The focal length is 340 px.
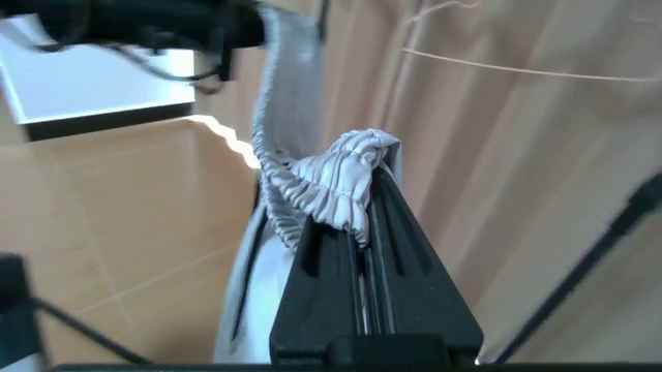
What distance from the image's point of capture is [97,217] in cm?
132.6

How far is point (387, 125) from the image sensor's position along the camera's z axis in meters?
1.026

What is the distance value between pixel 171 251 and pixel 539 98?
1.246 metres

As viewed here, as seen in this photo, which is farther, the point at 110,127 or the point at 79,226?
the point at 110,127

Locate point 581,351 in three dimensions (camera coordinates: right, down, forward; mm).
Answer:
(642, 419, 848)

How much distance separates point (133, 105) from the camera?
1856mm

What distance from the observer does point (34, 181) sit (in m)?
1.438

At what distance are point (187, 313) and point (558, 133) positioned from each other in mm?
1138

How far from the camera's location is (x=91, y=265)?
3.774 ft

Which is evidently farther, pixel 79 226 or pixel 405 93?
pixel 79 226

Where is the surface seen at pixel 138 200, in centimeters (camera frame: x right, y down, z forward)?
(-81.6, 6.1, 143.2)

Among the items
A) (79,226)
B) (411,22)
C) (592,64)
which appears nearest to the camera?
(592,64)

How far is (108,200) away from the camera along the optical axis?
140.6 cm

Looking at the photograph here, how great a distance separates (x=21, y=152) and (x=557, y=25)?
84.21 inches

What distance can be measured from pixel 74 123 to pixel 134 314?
1.210m

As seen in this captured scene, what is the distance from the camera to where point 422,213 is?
1050mm

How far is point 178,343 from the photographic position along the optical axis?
0.987m

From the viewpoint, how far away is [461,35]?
2.687ft

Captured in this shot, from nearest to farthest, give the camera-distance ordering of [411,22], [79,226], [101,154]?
[411,22]
[79,226]
[101,154]

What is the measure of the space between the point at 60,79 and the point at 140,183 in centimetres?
65.6

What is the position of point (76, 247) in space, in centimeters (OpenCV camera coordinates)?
(-91.1, 21.9, 120.0)

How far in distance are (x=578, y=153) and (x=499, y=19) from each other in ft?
1.136

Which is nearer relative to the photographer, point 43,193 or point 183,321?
point 183,321
